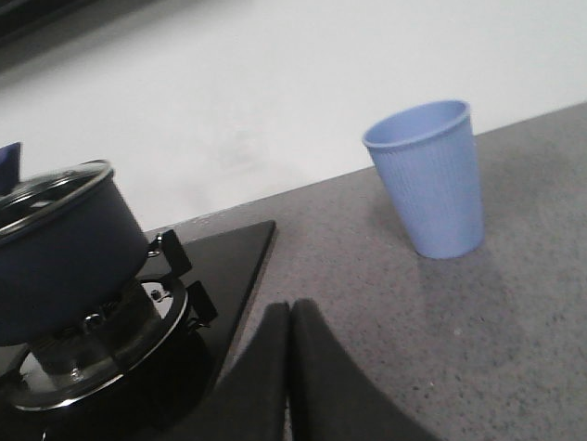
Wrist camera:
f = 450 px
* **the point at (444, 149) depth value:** 306 mm
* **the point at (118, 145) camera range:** 644 mm
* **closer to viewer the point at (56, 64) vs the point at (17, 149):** The point at (17, 149)
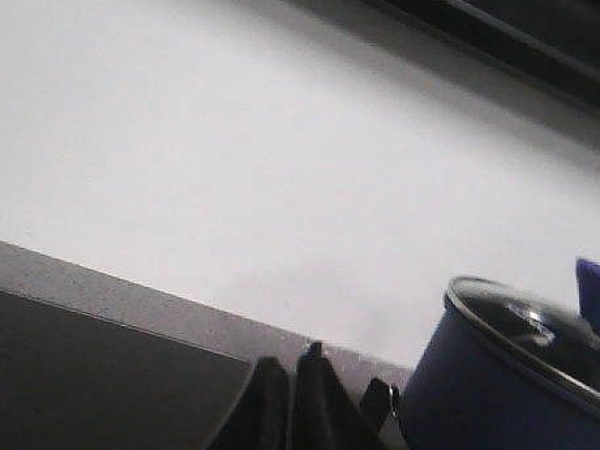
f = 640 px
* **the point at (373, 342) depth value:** 648 mm
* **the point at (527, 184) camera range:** 630 mm
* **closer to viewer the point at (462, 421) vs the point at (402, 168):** The point at (462, 421)
